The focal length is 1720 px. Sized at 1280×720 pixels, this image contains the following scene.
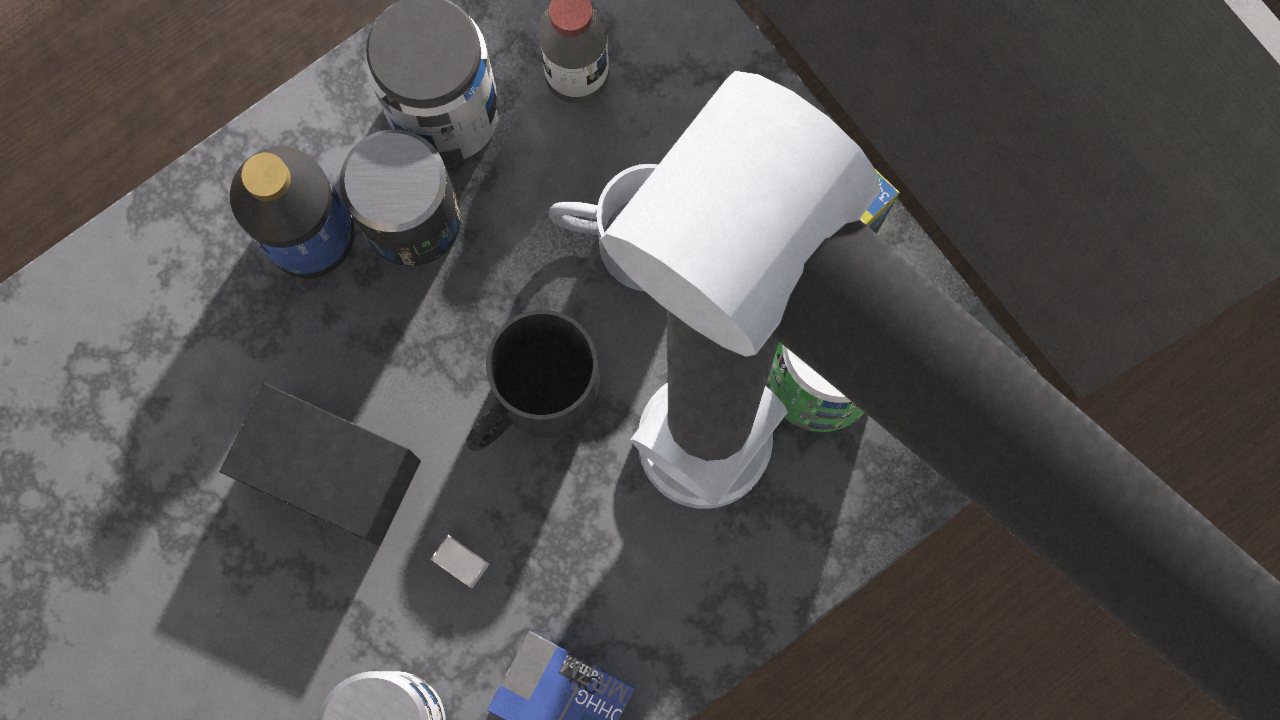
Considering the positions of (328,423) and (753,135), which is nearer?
(753,135)

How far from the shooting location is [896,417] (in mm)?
667

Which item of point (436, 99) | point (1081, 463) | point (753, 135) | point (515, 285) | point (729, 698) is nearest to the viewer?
point (753, 135)

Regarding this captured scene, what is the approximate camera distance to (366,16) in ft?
6.581

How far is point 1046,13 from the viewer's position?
138.2 cm

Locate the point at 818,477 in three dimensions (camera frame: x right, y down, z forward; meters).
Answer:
(0.131, 0.086, 1.265)

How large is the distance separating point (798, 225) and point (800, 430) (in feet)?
2.139

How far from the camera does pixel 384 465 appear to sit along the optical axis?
1195mm

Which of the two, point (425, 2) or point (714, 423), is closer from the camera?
point (714, 423)

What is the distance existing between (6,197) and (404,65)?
3.184 ft

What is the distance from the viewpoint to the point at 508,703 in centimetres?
120.7

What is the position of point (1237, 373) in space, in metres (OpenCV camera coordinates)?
(0.671, 0.015, 1.933)

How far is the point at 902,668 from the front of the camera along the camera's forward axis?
187.4cm

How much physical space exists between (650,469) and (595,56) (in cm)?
29.8

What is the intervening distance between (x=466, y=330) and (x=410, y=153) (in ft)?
0.505

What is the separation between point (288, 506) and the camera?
4.136 ft

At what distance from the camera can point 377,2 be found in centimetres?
200.9
